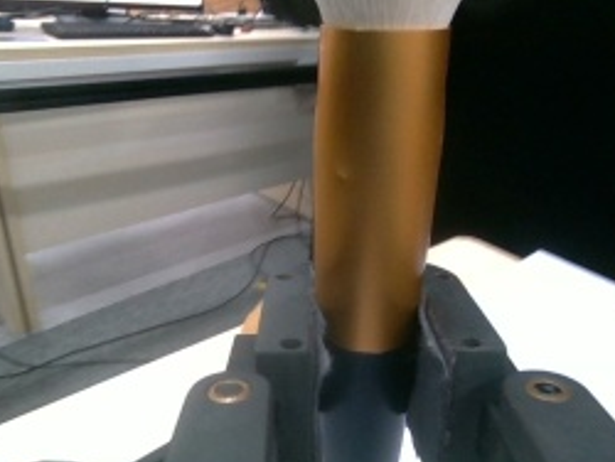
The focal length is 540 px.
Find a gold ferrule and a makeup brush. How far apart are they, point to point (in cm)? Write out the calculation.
Gold ferrule: pixel (382, 67), depth ≈ 7.2 cm
Makeup brush: pixel (384, 13), depth ≈ 7.4 cm
Difference in the image plane ≈ 0.8 cm
Depth difference = 7.4 - 7.2 = 0.2 cm
Straight-line distance = √(difference in the image plane² + depth difference²) = √(0.8² + 0.2²) = 0.8 cm
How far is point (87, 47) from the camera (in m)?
1.21
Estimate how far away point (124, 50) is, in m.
1.26
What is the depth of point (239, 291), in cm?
174.5
